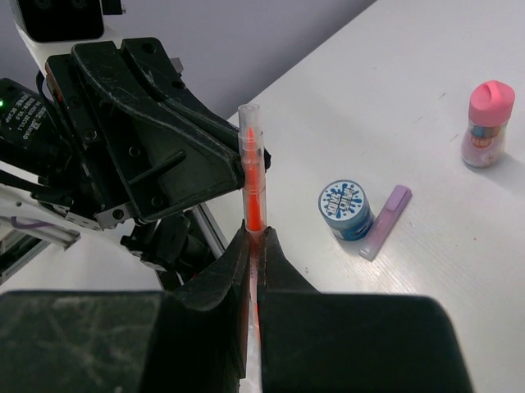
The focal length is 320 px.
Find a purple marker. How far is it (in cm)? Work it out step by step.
Location: (392, 209)
Opposite edges: (364, 256), (406, 187)
Size in the image = √((406 − 364)² + (256 − 187)²) = 81 px
Actual size ≈ 11.6 cm
Distance from the camera = focal length × actual size / size in the image = 320 × 11.6 / 81 = 45.8 cm
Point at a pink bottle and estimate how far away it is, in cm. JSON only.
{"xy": [493, 97], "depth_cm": 34.5}
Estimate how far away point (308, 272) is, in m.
0.47
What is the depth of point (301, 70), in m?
0.69
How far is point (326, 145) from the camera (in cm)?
56.7
